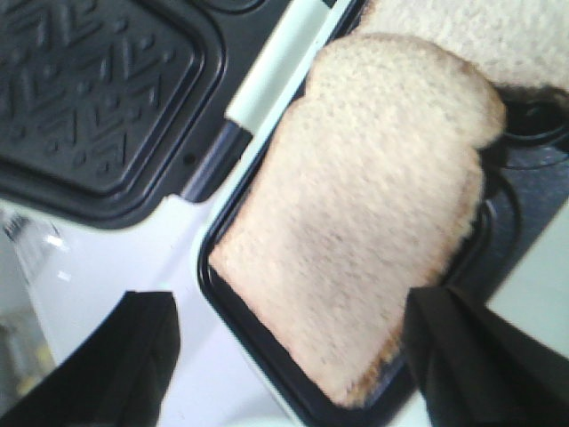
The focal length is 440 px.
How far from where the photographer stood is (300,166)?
0.19m

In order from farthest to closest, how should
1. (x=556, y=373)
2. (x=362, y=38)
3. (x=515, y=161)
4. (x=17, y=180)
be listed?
(x=17, y=180) > (x=362, y=38) > (x=515, y=161) > (x=556, y=373)

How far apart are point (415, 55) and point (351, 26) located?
6.8cm

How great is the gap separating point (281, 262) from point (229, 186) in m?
0.07

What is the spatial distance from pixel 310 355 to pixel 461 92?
11.2 cm

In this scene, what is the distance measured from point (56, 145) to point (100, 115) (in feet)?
0.08

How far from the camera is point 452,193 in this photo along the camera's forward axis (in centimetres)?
15.3

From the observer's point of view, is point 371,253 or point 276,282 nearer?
point 371,253

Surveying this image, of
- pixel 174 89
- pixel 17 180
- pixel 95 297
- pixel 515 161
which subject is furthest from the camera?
pixel 95 297

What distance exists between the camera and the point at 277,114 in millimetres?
236

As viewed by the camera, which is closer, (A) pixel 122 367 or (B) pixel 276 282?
(A) pixel 122 367

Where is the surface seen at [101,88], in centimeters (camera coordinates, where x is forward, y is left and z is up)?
(20.4, 8.3, 5.3)

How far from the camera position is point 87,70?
198mm

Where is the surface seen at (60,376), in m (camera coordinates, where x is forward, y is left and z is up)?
(0.078, 0.039, -0.031)

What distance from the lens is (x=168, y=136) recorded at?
0.757ft

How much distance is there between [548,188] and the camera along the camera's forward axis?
148mm

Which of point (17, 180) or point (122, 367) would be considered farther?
point (17, 180)

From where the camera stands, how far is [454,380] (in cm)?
8.0

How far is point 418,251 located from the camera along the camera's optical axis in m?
0.15

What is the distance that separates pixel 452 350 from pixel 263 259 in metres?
0.12

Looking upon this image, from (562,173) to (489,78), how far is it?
45 millimetres

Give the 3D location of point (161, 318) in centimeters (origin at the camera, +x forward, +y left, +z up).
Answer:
(9.7, 2.6, -2.5)

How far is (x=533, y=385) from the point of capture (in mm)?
71
